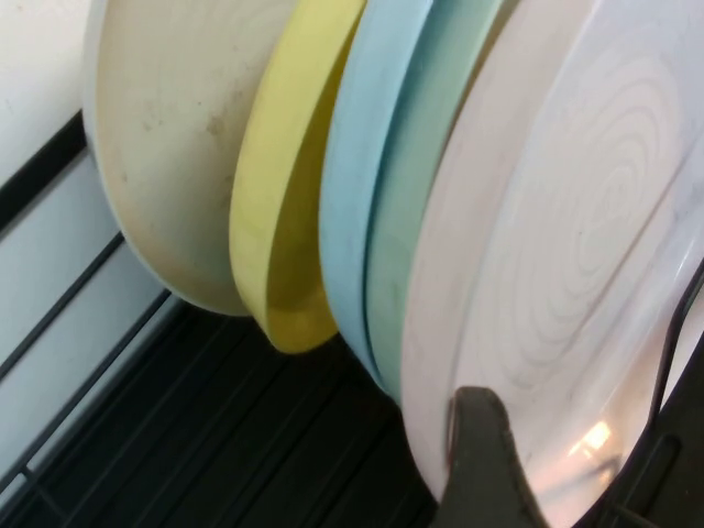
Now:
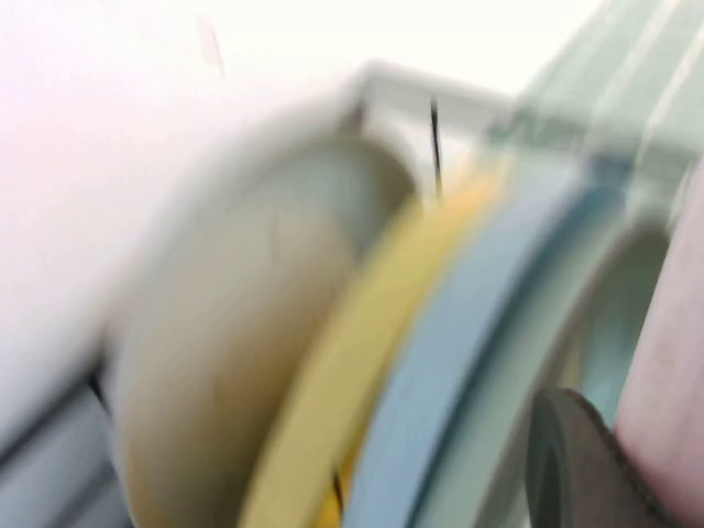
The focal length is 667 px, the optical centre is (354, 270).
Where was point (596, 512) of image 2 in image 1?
on the gripper
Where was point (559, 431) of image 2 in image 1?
on the gripper
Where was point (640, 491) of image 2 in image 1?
on the gripper
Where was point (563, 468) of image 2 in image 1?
on the gripper
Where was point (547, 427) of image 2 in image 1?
on the gripper
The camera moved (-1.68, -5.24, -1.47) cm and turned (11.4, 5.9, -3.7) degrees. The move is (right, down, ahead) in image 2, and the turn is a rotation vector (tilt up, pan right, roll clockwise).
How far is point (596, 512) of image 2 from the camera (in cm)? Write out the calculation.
Same point in image 1: it moves with the camera, so can't triangulate
Depth by eye ≈ 7.7 cm
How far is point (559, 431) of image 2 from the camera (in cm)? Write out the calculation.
Same point in image 1: it moves with the camera, so can't triangulate
Depth by eye ≈ 9.7 cm
